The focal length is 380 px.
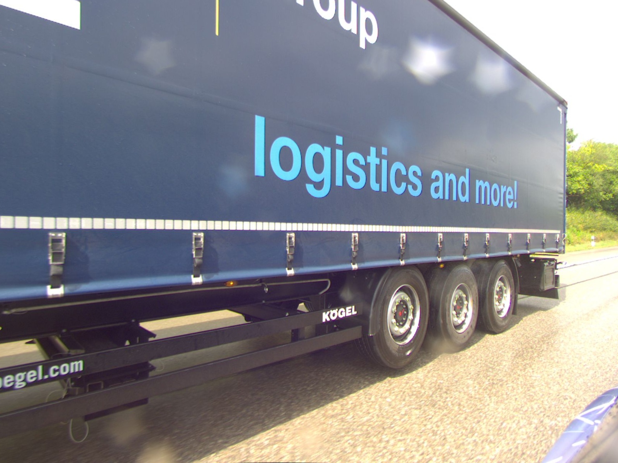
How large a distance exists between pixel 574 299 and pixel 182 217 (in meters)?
9.02

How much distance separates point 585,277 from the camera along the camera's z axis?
40.3ft

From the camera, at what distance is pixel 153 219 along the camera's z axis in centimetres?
197

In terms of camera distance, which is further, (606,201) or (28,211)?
(606,201)

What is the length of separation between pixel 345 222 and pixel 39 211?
2.03 meters

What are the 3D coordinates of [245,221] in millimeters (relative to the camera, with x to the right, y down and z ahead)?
(-406, -61, 2392)

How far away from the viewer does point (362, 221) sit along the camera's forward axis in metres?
3.23

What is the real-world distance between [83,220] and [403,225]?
109 inches

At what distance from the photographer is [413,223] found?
386cm

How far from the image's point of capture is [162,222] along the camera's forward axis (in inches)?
78.3

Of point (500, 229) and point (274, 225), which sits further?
point (500, 229)

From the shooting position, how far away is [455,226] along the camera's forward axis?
4.51 m

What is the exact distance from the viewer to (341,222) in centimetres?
298

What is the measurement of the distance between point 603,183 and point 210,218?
231ft

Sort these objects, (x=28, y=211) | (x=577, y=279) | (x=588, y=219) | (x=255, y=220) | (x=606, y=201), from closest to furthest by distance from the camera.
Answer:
(x=28, y=211) < (x=255, y=220) < (x=577, y=279) < (x=588, y=219) < (x=606, y=201)

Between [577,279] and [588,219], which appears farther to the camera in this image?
[588,219]

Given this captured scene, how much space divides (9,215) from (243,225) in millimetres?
1212

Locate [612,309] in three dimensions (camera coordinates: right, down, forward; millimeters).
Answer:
(5528, 1369, 7493)

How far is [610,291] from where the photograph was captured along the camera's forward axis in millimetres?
9711

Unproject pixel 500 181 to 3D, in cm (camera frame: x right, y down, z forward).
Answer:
(259, -66, 543)

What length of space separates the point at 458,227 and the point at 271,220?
285 cm

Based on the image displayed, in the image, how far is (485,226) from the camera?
16.7 ft

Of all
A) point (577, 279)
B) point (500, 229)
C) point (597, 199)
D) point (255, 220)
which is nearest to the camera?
point (255, 220)
